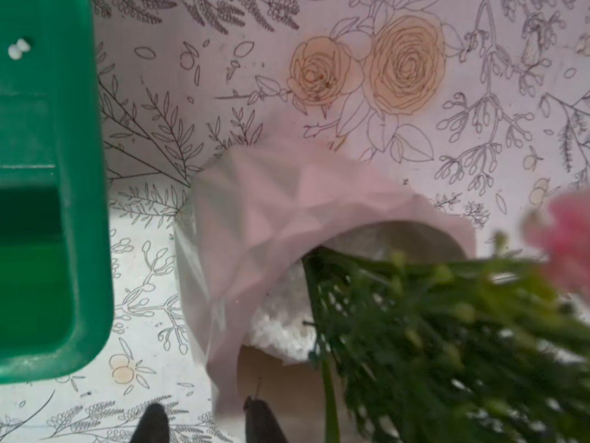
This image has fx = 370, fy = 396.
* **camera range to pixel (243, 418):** 0.10 meters
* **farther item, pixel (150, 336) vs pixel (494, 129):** pixel (494, 129)
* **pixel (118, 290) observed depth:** 0.16 meters
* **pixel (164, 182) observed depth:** 0.15 meters
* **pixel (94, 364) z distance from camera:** 0.16 meters
